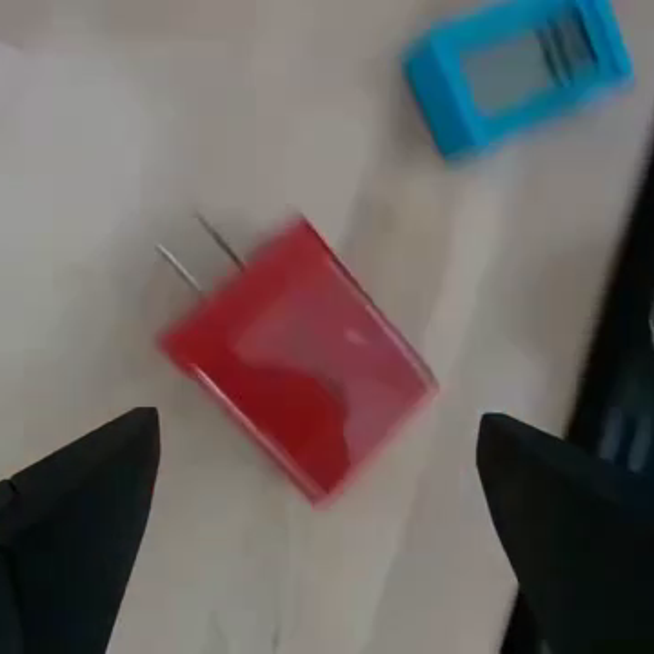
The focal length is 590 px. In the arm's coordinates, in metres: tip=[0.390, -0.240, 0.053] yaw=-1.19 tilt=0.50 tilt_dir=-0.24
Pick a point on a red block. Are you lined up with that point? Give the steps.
Red block: pixel (298, 356)
Where the gripper would land: (270, 421)
Gap right in the image ≈ 0.007 m
Gap up in the image ≈ 0.014 m
Image right, in the arm's axes = (cos(yaw), sin(yaw)) = (cos(-1.19), sin(-1.19)) = (0.372, -0.928)
Image up, in the arm's axes = (-sin(yaw), cos(yaw)) = (0.928, 0.372)
Move = gap right · image right + gap up · image up = 0.007 · (0.372, -0.928) + 0.014 · (0.928, 0.372) = (0.016, -0.001) m
Goal = tip + move = (0.390, -0.240) + (0.016, -0.001) = (0.406, -0.241) m
Length of the move = √(0.016² + (-0.001)²) = 0.016 m
Lined up (within 0.02 m)? 0.016 < 0.02, so yes
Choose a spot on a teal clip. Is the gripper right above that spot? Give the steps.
Teal clip: pixel (516, 68)
Where the gripper would land: (270, 421)
Gap right in the image ≈ 0.078 m
Gap up in the image ≈ 0.099 m
Image right, in the arm's axes = (cos(yaw), sin(yaw)) = (cos(-1.19), sin(-1.19)) = (0.372, -0.928)
Image up, in the arm's axes = (-sin(yaw), cos(yaw)) = (0.928, 0.372)
Move = gap right · image right + gap up · image up = 0.078 · (0.372, -0.928) + 0.099 · (0.928, 0.372) = (0.121, -0.036) m
Goal = tip + move = (0.390, -0.240) + (0.121, -0.036) = (0.511, -0.276) m
Length of the move = √(0.121² + (-0.036)²) = 0.126 m
Lined up (within 0.02 m)? 0.126 ≥ 0.02, so no
